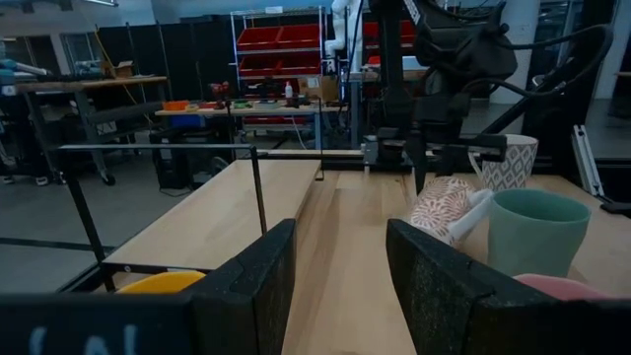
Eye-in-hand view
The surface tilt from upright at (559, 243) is 9 deg.
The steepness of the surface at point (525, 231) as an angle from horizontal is 81 deg.
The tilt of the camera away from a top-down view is 70 deg.
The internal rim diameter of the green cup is 0.082 metres.
